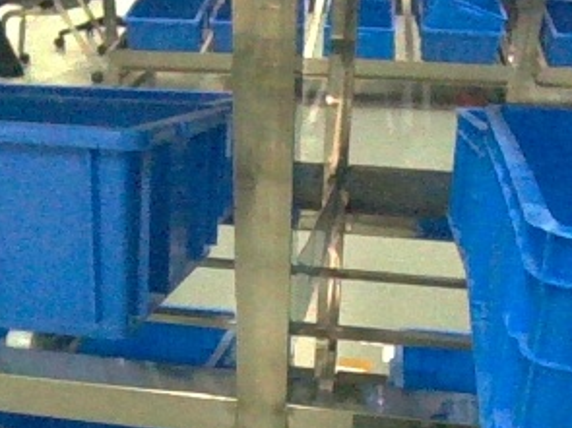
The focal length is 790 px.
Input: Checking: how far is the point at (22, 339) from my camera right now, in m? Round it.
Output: 0.64 m
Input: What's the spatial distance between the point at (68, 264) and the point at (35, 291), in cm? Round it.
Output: 4 cm
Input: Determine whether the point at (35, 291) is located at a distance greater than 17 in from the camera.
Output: yep
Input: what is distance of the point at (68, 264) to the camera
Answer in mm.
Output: 617 mm
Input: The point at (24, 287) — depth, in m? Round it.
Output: 0.63 m
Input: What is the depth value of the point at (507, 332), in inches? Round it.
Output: 18 in
